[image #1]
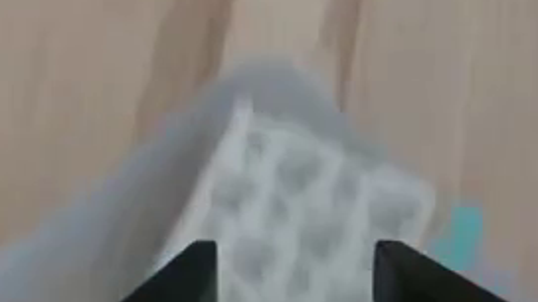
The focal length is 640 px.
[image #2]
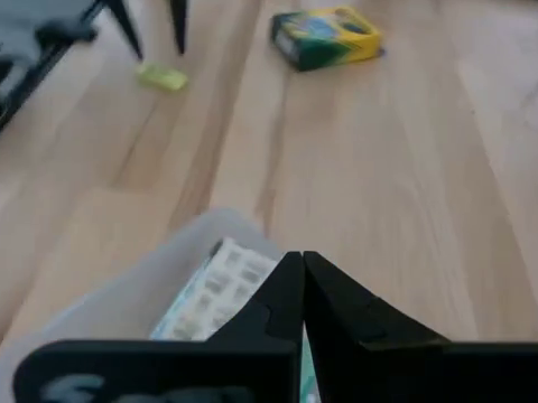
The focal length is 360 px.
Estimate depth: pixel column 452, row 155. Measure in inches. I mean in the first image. approximately 9.3 inches
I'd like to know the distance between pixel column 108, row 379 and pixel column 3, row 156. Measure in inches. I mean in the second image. approximately 12.3 inches
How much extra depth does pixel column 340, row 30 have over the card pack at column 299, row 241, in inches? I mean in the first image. approximately 2.3 inches
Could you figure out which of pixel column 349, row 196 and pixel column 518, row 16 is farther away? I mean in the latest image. pixel column 518, row 16
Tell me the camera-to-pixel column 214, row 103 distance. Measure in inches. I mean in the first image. approximately 8.9 inches
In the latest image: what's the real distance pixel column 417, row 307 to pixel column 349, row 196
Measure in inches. approximately 3.7 inches
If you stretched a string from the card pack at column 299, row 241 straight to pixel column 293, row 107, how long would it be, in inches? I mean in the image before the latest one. approximately 2.5 inches
